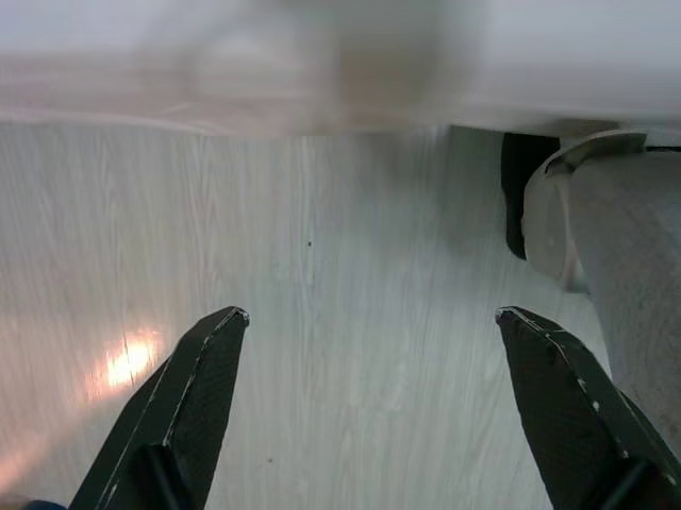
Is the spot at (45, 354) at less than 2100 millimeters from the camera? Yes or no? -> Yes
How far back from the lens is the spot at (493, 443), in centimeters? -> About 63.6 centimeters.
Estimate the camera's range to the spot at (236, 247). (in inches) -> I'd say 25.2 inches.
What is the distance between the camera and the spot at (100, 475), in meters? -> 0.062 meters, roughly.
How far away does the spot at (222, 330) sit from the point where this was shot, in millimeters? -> Somewhere near 93 millimeters.
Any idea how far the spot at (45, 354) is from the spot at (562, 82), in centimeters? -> roughly 102.1 centimeters
